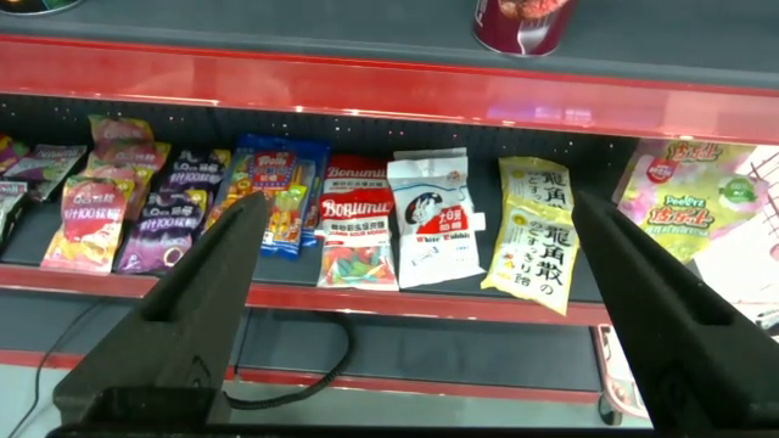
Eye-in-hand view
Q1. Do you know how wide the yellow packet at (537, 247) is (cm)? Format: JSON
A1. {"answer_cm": 12.7}

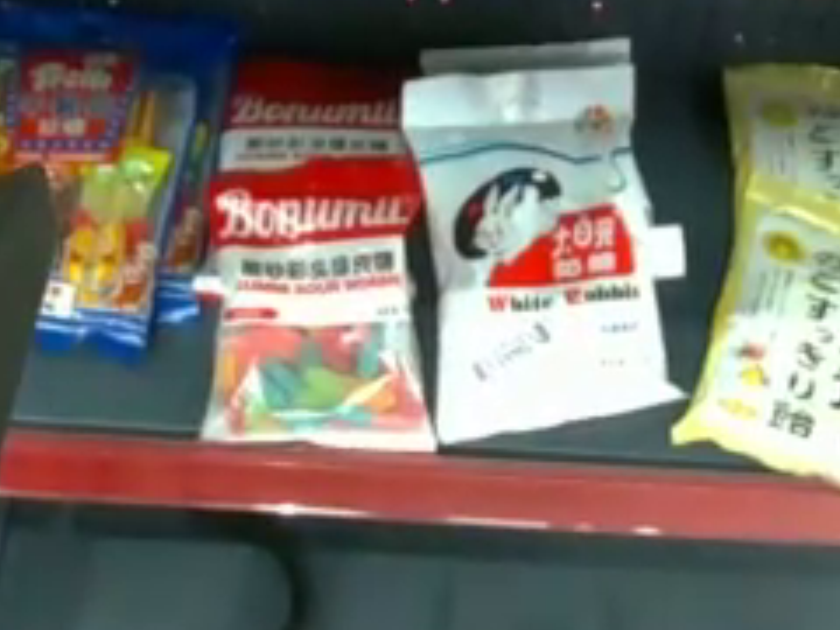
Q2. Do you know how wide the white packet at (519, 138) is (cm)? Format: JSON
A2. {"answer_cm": 12.7}

